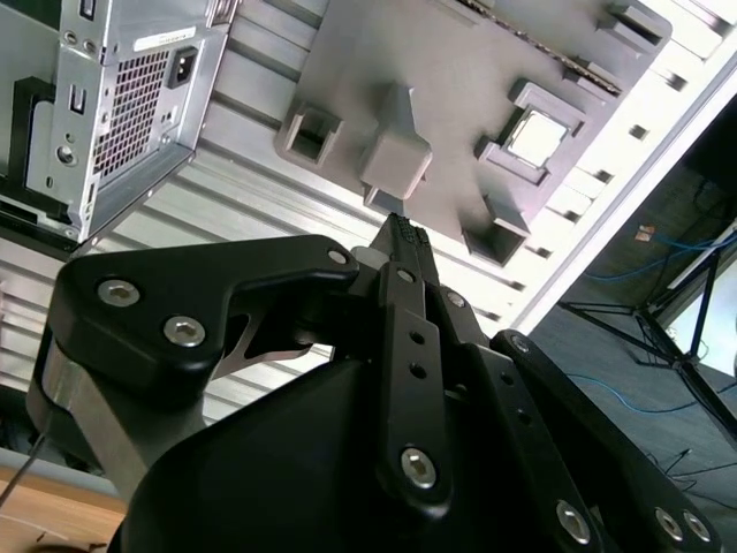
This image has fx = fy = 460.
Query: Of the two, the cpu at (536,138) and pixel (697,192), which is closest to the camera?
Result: The cpu at (536,138) is closer to the camera.
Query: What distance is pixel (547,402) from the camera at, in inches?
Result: Roughly 4 inches from the viewpoint.
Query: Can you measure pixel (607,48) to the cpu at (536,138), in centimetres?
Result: Just about 7 centimetres.
